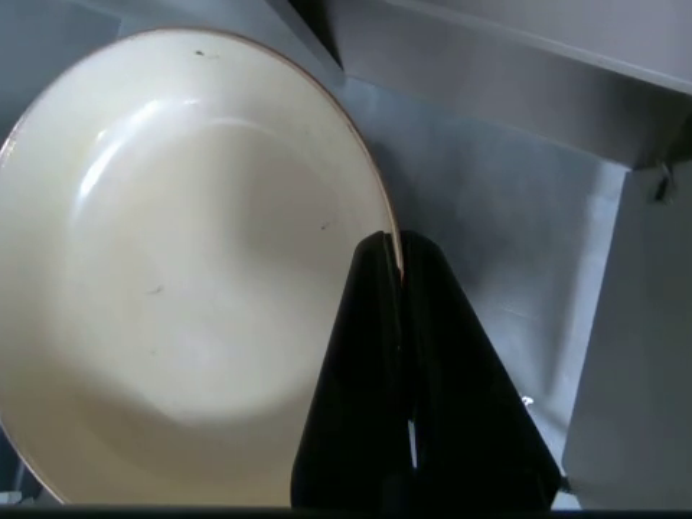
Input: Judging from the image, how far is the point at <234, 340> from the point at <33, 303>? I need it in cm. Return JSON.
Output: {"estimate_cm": 7.3}
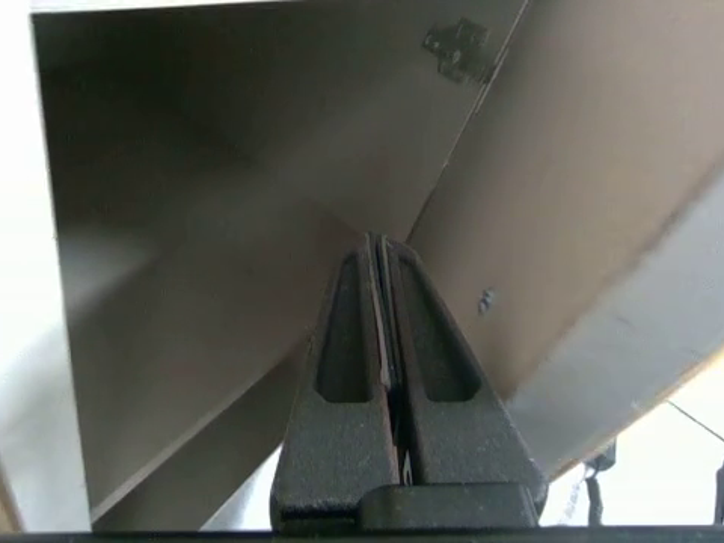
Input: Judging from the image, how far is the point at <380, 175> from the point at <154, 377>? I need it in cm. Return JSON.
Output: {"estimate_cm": 28.3}
